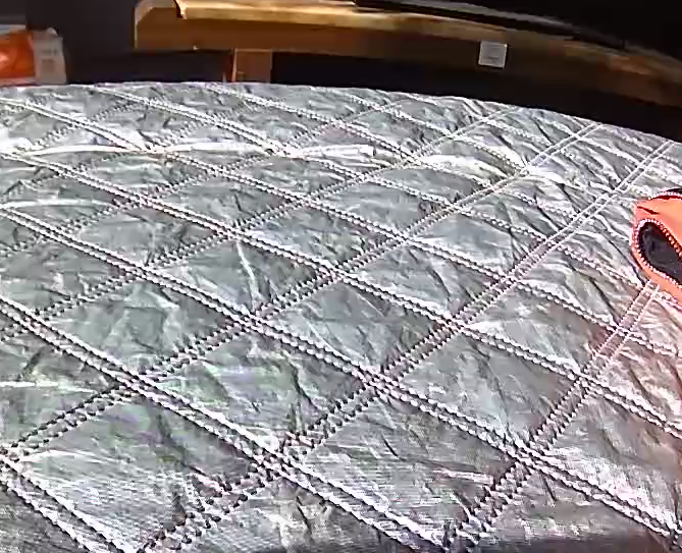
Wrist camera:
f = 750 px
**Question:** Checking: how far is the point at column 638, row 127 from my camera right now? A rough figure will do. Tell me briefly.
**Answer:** In camera coordinates, the point at column 638, row 127 has a depth of 114 centimeters.

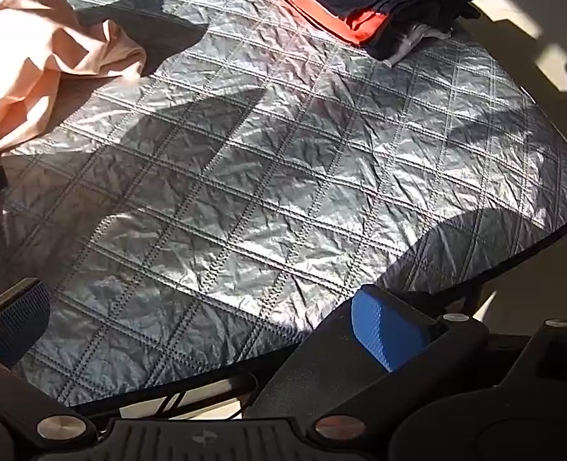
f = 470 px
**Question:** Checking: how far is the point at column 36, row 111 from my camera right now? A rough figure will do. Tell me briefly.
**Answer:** In camera coordinates, the point at column 36, row 111 has a depth of 41 centimeters.

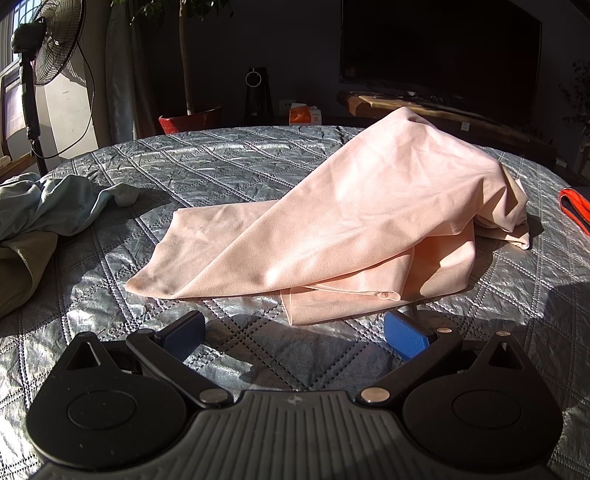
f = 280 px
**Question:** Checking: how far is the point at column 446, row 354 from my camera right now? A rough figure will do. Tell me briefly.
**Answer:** In camera coordinates, the point at column 446, row 354 has a depth of 7 centimeters.

